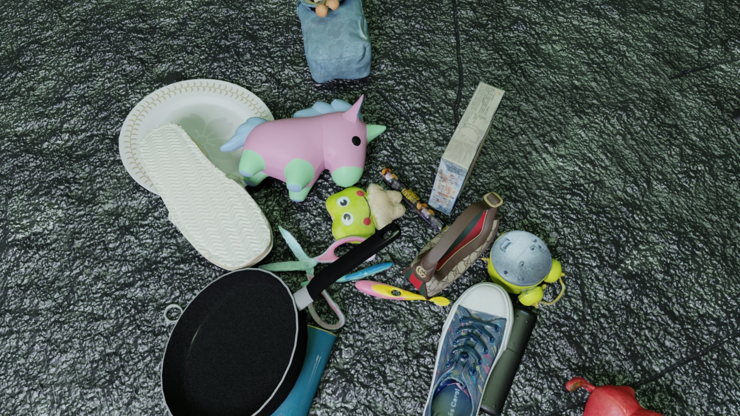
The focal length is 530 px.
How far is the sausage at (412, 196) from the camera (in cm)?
81.0
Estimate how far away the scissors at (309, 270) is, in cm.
74.5
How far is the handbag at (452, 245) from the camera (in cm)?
71.3
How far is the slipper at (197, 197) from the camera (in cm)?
76.0
